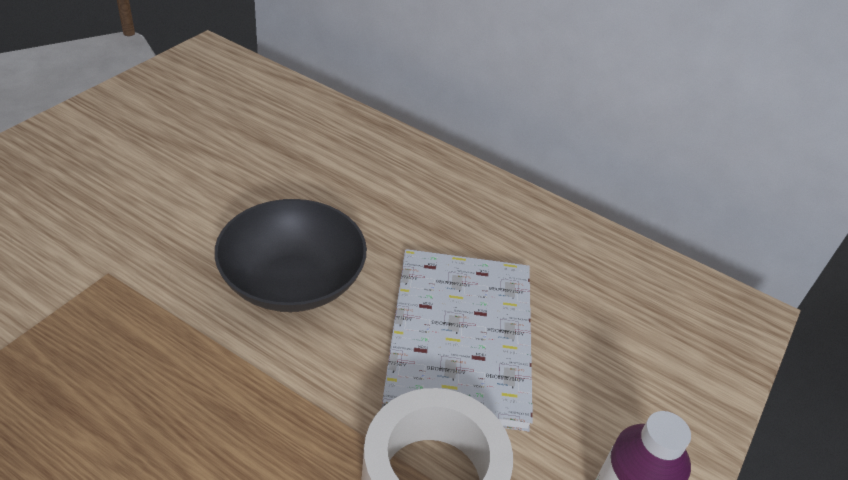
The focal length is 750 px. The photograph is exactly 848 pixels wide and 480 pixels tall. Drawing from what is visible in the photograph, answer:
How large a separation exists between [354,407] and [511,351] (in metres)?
0.149

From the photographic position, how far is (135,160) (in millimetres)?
832

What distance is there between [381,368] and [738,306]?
1.222 ft

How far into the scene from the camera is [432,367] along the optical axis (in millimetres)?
653

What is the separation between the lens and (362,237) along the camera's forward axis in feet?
2.362

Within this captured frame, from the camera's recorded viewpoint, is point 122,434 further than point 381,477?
Yes

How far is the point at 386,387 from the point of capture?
0.634 m

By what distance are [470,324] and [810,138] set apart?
408 millimetres

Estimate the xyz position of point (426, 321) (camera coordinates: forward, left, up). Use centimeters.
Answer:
(69.0, -0.2, -7.5)

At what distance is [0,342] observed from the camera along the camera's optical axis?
2.111 feet

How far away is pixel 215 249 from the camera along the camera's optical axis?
27.13 inches

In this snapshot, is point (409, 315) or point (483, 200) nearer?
point (409, 315)

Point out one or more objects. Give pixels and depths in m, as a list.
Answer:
- bottle (650, 451): 0.511 m
- book (464, 333): 0.684 m

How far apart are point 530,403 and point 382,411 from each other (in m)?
0.137

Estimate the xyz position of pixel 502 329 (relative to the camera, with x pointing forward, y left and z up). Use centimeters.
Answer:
(69.2, -7.2, -8.2)

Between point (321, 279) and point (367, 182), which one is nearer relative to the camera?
point (321, 279)

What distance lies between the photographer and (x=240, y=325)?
2.238ft

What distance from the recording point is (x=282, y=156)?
863mm
